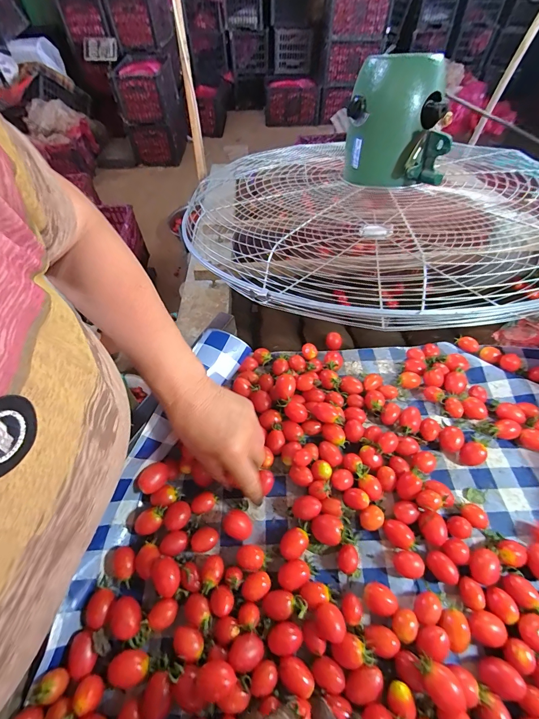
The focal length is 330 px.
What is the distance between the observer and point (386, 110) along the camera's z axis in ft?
1.754

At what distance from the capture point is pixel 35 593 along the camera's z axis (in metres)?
0.174

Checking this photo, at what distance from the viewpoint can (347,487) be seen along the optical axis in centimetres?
37.6

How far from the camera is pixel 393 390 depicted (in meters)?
0.459

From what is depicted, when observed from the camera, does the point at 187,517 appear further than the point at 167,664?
Yes

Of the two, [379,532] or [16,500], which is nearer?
[16,500]

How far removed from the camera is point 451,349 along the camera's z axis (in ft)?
1.666

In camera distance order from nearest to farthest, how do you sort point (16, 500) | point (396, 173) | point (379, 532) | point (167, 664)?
point (16, 500), point (167, 664), point (379, 532), point (396, 173)

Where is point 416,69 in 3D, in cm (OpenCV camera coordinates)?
(21.8, -43.0, 49.2)

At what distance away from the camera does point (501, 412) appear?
0.434 metres

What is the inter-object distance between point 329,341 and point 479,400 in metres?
0.239

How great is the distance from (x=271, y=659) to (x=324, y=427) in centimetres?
23.1

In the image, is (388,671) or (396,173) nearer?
(388,671)

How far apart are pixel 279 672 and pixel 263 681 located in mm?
14

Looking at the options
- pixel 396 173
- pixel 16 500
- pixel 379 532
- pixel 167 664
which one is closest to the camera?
pixel 16 500

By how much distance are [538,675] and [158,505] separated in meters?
0.373

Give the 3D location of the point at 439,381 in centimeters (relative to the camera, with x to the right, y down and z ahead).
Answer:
(23.8, 3.1, 46.4)

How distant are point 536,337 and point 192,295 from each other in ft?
1.830

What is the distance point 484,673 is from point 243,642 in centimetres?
20.6

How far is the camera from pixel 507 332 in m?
0.470

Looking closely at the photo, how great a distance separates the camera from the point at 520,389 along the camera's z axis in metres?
0.461

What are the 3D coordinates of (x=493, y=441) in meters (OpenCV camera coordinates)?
(0.285, 0.104, 0.421)

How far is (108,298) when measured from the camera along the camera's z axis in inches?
12.23
